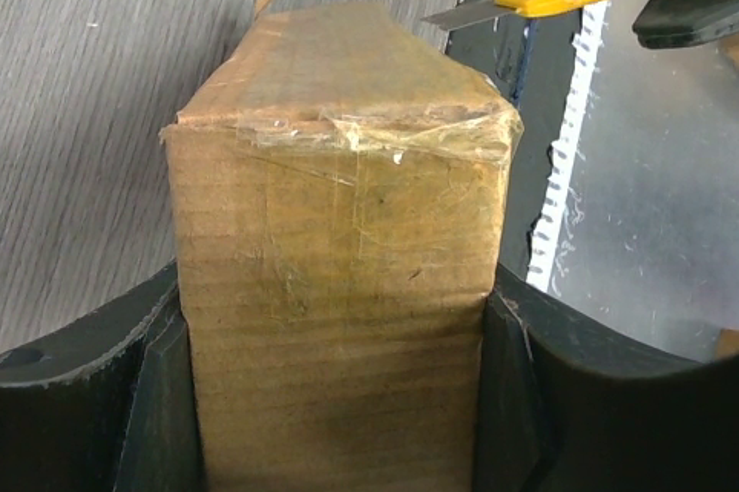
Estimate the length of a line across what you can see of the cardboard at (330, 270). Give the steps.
Actual size ≈ 5.0 cm
Edges: (180, 270), (494, 270)
Size in pixels = 494 - 180 = 314 px
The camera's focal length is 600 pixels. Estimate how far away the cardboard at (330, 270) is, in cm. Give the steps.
Distance = focal length · actual size / size in pixels = 600 · 5.0 / 314 = 9.6 cm
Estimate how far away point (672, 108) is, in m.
0.470
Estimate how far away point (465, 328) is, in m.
0.101
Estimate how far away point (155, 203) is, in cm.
25.0
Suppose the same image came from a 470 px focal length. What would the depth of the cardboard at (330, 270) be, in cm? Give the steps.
Distance = focal length · actual size / size in pixels = 470 · 5.0 / 314 = 7.5 cm
